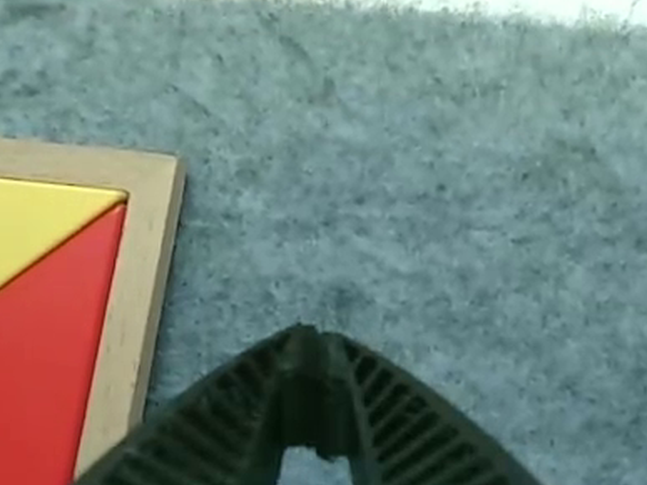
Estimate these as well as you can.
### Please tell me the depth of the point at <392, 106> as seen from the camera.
Around 18.0 centimeters.

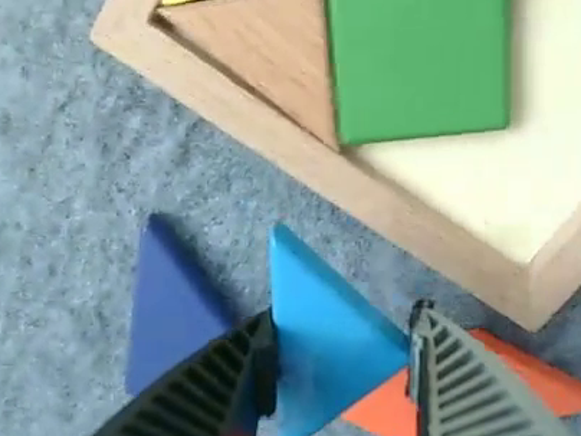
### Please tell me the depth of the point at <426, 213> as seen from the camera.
Around 14.7 centimeters.

